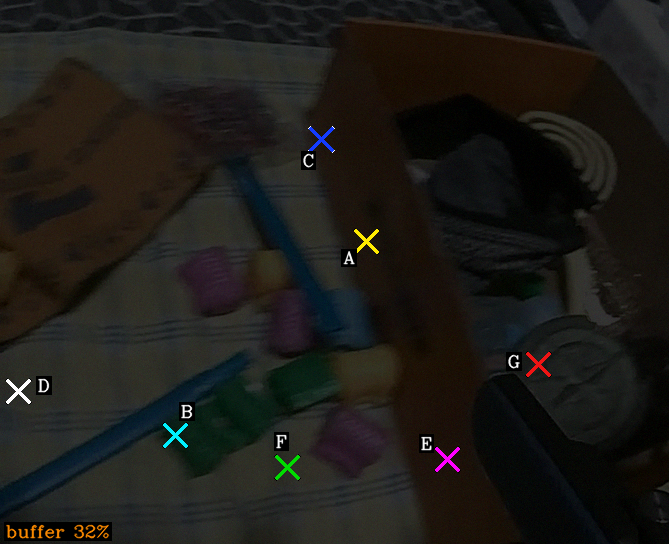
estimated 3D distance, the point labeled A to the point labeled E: 13 cm.
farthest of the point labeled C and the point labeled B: The point labeled C.
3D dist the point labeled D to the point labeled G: 27 cm.
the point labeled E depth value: 27 cm.
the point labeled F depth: 28 cm.
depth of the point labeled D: 25 cm.
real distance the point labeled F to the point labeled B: 6 cm.
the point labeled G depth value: 32 cm.
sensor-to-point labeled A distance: 33 cm.
